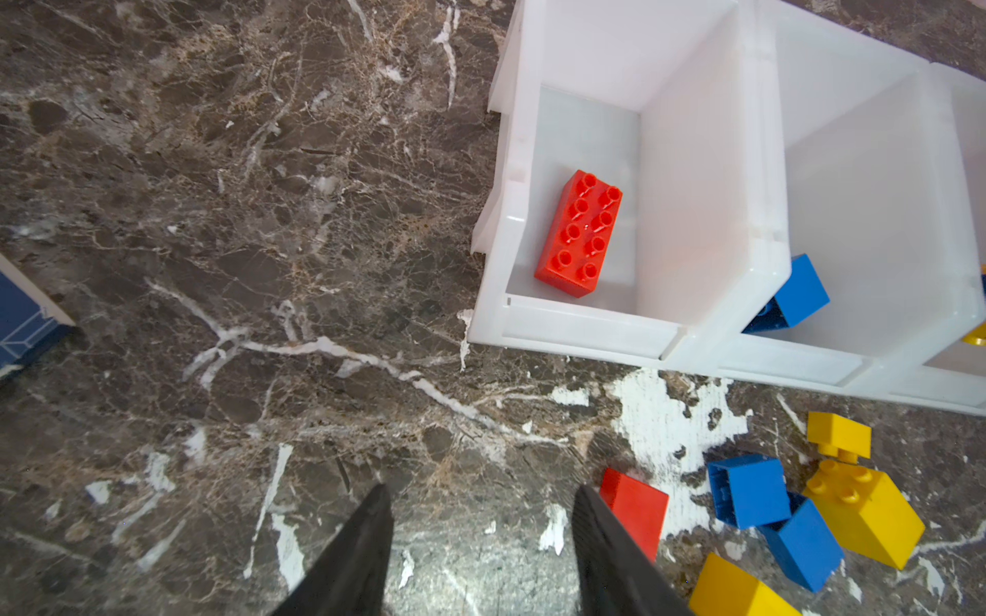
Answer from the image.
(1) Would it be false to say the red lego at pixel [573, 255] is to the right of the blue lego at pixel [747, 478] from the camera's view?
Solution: yes
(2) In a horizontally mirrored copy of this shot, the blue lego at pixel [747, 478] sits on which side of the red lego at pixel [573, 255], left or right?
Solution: left
